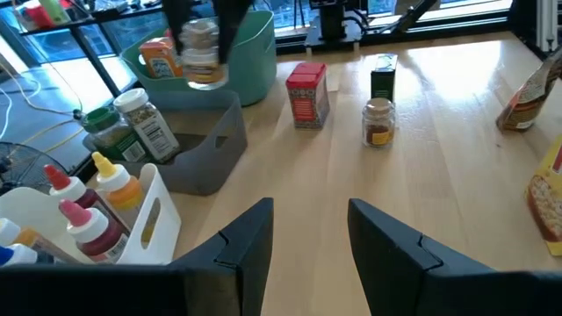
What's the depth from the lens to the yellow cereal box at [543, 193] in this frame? It's about 25.5 cm away.
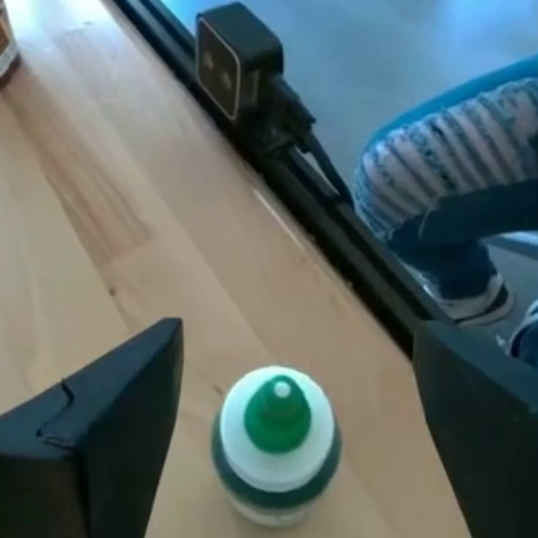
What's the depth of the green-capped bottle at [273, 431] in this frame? It's about 11.7 cm away.
